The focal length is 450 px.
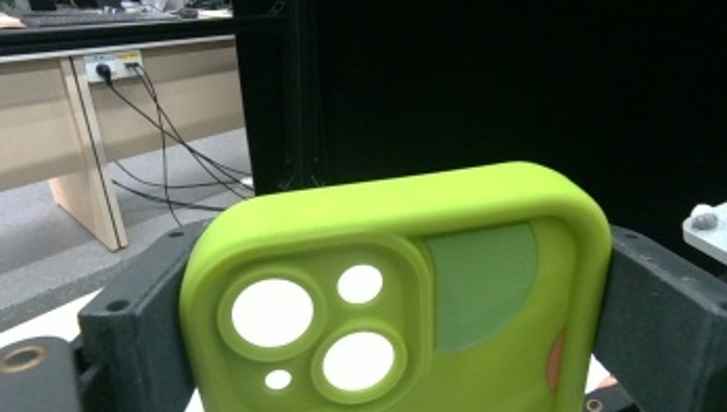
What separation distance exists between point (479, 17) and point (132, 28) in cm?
76.0

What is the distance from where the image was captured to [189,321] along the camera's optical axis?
0.075 m

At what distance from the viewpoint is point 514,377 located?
0.090m

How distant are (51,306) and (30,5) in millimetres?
994

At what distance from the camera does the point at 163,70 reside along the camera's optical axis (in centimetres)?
151.9

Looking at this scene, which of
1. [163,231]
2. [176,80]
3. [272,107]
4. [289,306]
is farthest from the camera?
[163,231]

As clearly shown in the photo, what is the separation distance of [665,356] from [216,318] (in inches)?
2.94

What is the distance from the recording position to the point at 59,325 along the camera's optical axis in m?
0.381

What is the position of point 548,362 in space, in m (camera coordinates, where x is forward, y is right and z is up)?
(0.090, 0.037, -0.031)

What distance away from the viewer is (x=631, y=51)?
84.6 cm

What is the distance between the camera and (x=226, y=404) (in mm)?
80

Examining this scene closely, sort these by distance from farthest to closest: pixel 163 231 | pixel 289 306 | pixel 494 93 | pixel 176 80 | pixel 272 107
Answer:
1. pixel 163 231
2. pixel 176 80
3. pixel 272 107
4. pixel 494 93
5. pixel 289 306

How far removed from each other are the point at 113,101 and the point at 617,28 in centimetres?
140.0

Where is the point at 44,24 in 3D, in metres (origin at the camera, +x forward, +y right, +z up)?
(1.289, -0.919, 0.525)

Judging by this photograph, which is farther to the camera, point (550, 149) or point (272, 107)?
point (272, 107)

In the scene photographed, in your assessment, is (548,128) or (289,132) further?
(289,132)

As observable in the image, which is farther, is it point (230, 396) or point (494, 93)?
point (494, 93)

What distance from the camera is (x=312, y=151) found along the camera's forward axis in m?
1.452

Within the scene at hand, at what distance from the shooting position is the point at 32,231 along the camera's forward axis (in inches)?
68.27

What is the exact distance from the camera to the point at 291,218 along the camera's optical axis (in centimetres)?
7.5

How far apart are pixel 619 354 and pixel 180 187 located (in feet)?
7.031

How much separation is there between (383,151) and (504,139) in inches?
14.96

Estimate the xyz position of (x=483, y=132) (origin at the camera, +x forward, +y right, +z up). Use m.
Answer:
(1.108, 0.292, 0.178)
